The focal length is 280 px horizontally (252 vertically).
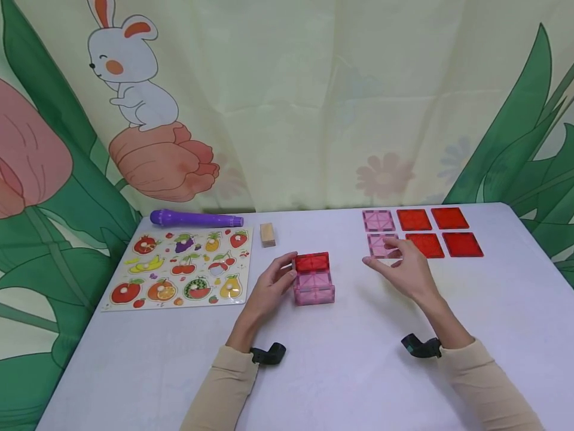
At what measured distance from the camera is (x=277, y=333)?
542mm

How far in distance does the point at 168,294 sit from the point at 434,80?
0.711 m

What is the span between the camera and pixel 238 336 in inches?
19.02

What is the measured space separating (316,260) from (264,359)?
22.6 centimetres

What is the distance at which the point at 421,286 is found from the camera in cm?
43.4

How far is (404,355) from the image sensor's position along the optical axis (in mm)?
492

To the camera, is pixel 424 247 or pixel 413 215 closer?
pixel 424 247

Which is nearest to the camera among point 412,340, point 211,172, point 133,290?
point 412,340

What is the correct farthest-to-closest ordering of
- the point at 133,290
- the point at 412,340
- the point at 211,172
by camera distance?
the point at 211,172 → the point at 133,290 → the point at 412,340

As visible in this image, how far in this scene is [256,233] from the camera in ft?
2.360

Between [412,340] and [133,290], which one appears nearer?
[412,340]

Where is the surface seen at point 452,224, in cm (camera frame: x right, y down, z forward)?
(42.3, 2.5, 68.0)

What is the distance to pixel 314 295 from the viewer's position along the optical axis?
55.4 cm

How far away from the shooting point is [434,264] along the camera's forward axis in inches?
24.56

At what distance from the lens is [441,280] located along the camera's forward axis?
595mm

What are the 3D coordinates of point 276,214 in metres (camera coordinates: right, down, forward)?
(-0.028, -0.002, 0.762)

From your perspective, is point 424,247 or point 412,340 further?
point 424,247

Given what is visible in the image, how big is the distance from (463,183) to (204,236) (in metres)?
0.686

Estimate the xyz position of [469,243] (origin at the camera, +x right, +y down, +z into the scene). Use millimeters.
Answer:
(439, 74, 638)

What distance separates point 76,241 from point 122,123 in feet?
0.962

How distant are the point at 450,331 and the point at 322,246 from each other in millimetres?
337

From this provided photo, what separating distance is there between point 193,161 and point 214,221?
6.74 inches

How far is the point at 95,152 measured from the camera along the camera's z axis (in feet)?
2.194
